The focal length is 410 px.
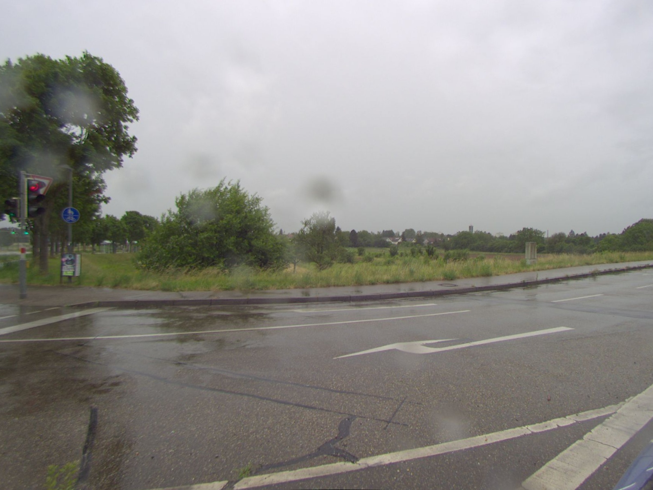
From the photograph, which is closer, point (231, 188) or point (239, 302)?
point (239, 302)

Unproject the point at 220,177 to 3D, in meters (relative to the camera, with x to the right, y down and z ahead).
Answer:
(-6.33, -3.87, 24.48)

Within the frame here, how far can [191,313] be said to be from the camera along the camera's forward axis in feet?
31.3

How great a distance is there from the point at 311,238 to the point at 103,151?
101 feet

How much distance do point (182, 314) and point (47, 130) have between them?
39.5 ft

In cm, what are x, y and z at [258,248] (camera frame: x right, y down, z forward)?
(-361, 15, 2183)

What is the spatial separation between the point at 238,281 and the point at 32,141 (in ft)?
32.1

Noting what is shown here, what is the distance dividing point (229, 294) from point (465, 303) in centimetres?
675

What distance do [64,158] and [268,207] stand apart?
985 cm

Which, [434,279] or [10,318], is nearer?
[10,318]

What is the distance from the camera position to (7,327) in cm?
805

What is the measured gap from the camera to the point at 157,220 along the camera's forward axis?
25.0 meters

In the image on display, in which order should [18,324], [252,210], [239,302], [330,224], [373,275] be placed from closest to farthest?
[18,324]
[239,302]
[373,275]
[252,210]
[330,224]

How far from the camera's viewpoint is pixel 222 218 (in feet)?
71.2

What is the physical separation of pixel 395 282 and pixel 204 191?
14289 millimetres

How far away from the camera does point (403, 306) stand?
10.3m

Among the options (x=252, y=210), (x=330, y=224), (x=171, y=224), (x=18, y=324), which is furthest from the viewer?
(x=330, y=224)

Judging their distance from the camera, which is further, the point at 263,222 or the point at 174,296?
the point at 263,222

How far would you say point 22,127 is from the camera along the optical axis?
1677 cm

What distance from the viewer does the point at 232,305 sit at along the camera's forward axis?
36.8 feet

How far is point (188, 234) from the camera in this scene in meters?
22.6

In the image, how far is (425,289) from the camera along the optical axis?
43.1ft

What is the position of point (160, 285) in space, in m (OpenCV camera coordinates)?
(-5.72, 1.34, 14.13)
